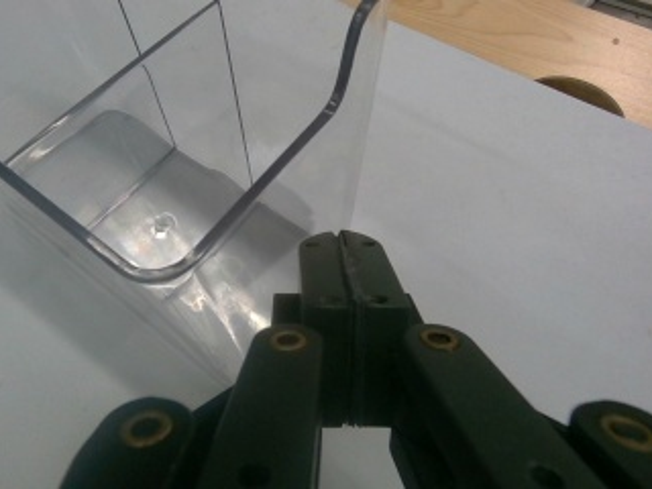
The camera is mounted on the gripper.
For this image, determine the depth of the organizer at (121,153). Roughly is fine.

18cm, roughly.

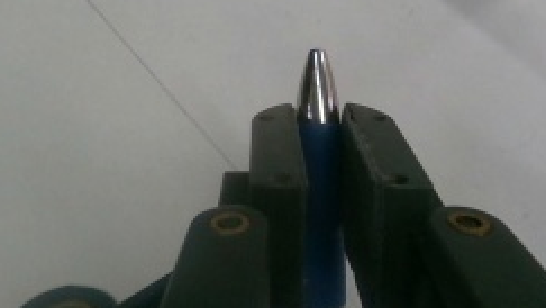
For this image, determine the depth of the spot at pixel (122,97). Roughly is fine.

18cm, roughly.

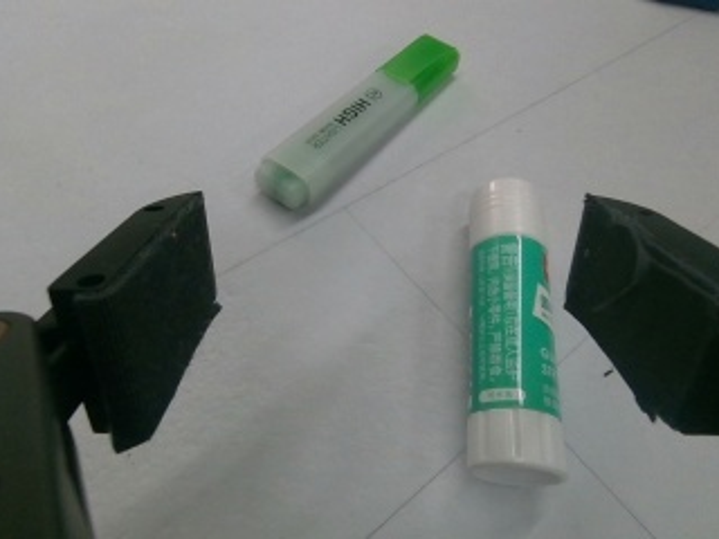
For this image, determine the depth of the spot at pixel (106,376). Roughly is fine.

7cm, roughly.

